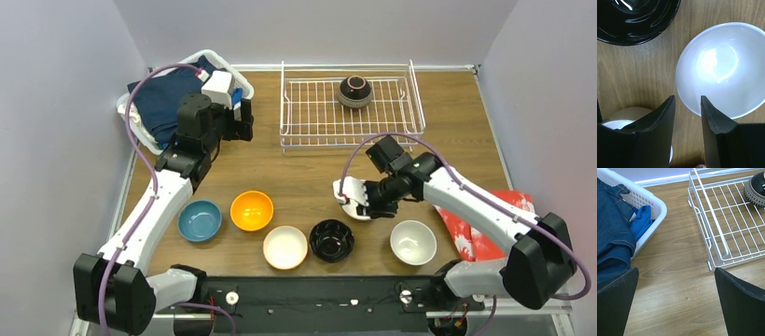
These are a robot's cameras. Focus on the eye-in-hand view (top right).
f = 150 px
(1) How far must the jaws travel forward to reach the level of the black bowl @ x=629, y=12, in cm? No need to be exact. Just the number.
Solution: 9
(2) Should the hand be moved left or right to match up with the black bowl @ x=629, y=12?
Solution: left
